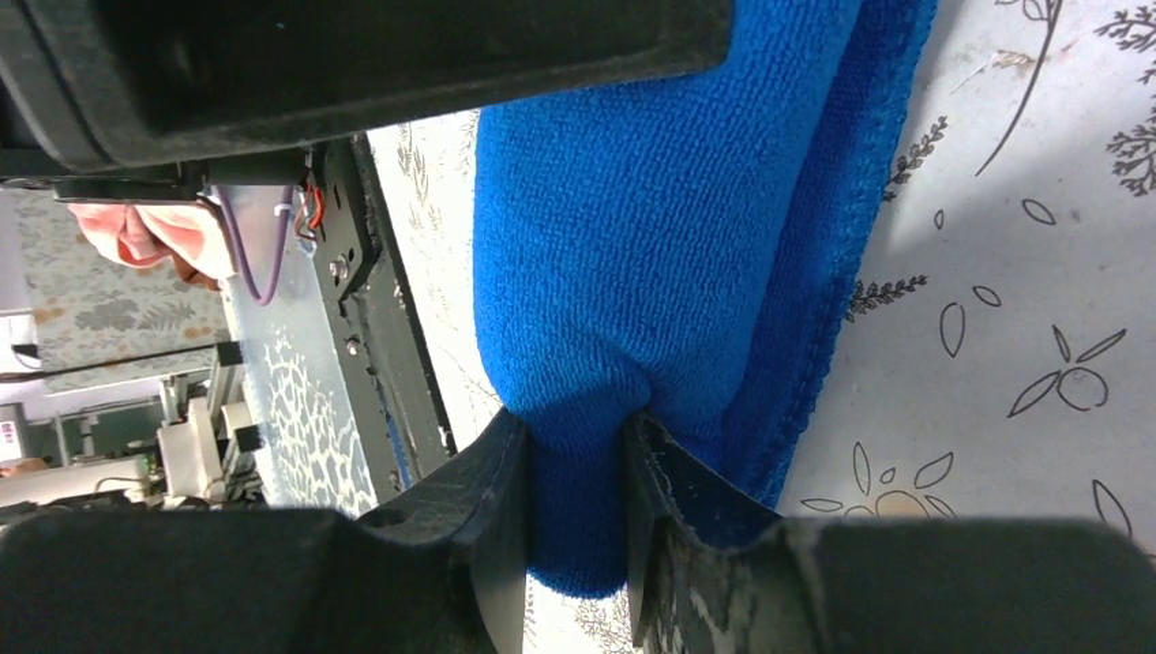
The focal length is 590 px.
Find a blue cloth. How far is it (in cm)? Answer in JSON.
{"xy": [680, 194], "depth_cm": 10.0}
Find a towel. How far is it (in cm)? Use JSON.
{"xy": [138, 235], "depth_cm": 63.6}
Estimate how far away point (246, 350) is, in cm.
68.6
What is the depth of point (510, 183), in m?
0.109
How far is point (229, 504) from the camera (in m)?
0.871
